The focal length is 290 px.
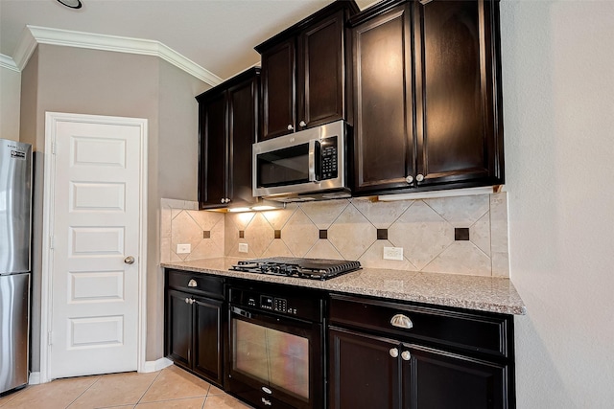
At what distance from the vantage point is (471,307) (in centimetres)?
113

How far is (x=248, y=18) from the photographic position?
2170 millimetres

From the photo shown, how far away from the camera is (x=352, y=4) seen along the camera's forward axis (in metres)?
1.85

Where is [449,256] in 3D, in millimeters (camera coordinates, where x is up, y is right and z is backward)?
(-310, 852, -1749)

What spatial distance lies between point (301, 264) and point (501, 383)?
3.80ft

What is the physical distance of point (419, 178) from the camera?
156 centimetres

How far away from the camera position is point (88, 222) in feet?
7.72

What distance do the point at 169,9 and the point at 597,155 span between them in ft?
8.80

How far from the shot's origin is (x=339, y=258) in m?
2.21

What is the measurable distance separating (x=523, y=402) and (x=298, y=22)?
2.58 m

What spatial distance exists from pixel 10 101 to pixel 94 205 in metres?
1.34

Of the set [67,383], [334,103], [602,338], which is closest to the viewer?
[602,338]

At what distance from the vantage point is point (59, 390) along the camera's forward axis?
2115 mm

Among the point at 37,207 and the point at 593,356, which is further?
the point at 37,207

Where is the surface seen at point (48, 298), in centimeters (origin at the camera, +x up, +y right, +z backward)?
(-72, -198, -224)

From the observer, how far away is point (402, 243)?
192cm

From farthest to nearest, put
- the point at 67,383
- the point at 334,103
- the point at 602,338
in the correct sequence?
1. the point at 67,383
2. the point at 334,103
3. the point at 602,338

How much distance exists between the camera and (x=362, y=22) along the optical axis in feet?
5.85

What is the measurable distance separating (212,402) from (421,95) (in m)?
2.32

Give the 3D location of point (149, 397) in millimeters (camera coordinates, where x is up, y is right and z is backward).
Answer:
(-1335, -1087, -2014)

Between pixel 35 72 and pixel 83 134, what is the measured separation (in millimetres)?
652

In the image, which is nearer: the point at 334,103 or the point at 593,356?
the point at 593,356

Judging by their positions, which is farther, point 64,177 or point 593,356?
point 64,177
